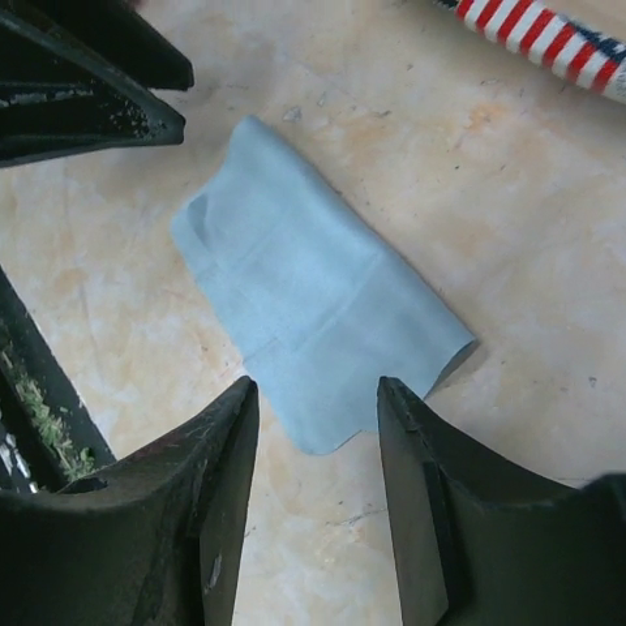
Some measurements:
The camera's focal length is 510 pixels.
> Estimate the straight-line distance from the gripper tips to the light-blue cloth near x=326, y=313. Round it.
0.05 meters.
